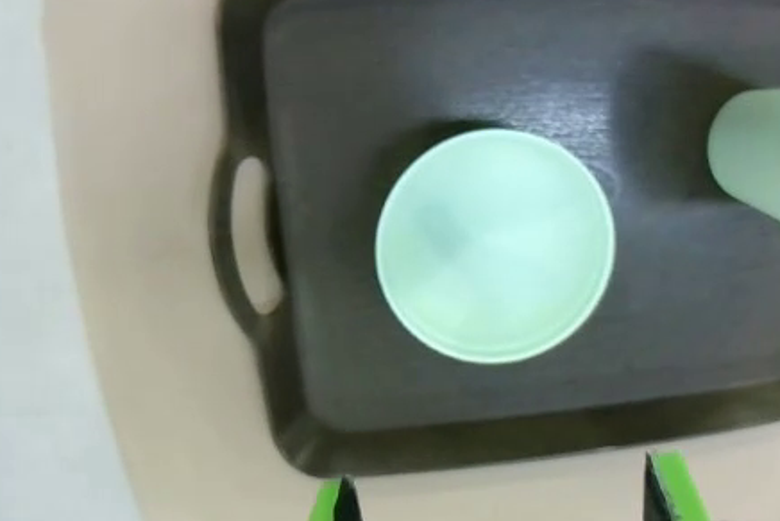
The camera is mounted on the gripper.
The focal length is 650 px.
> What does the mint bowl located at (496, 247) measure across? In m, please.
0.126 metres
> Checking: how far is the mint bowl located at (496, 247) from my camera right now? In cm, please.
35.1 centimetres
